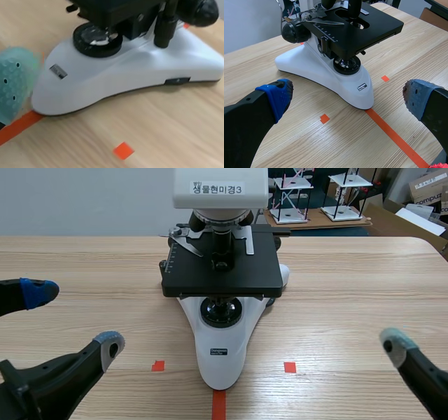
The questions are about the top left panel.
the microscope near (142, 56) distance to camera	38.2 centimetres
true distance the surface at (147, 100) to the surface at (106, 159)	11.2 centimetres
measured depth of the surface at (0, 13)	52.3 centimetres
